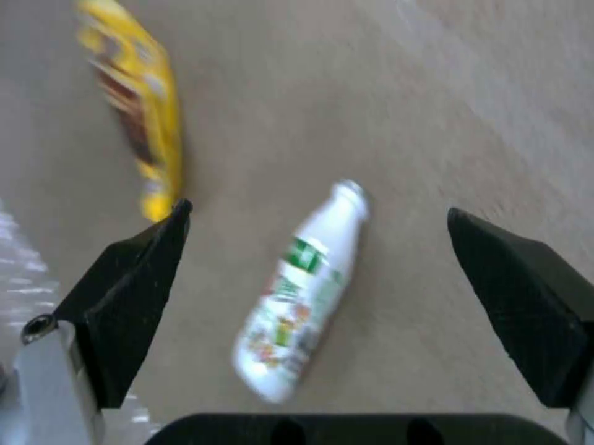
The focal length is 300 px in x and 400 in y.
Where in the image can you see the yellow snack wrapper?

(139, 112)

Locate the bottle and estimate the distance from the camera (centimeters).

(297, 297), 20.5 cm

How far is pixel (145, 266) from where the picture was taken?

9.0 cm

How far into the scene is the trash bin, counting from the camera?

I can't tell, because I don't see any trash bin.

